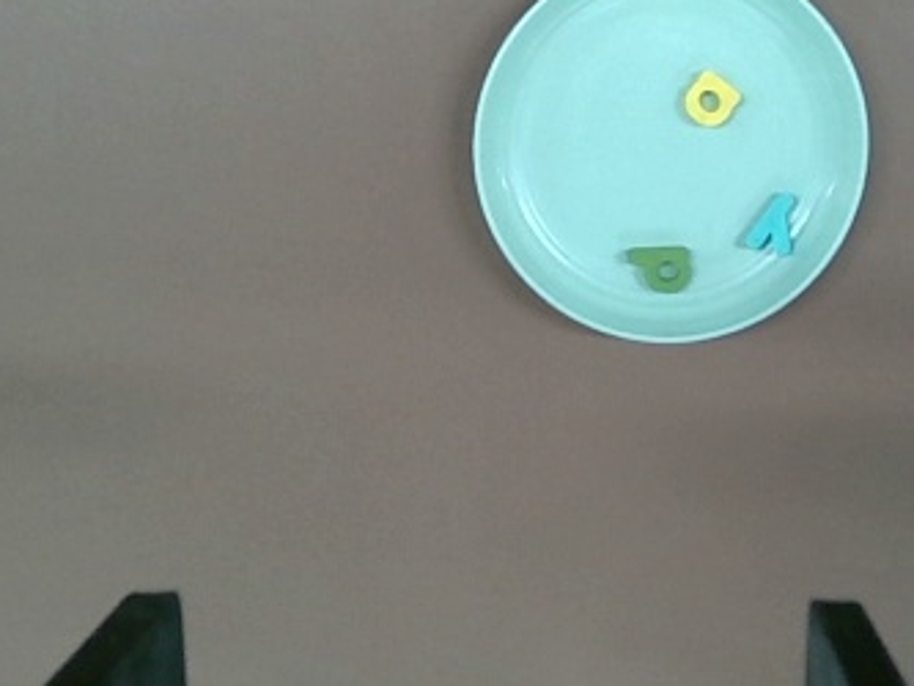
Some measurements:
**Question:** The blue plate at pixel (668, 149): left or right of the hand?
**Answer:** Right

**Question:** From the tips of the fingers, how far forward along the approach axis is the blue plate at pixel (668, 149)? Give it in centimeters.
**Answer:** Around 39.9 cm

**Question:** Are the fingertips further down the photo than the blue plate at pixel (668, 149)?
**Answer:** Yes

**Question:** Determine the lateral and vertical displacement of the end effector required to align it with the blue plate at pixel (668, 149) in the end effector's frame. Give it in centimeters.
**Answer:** Right by 6.3 cm; up by 6.0 cm

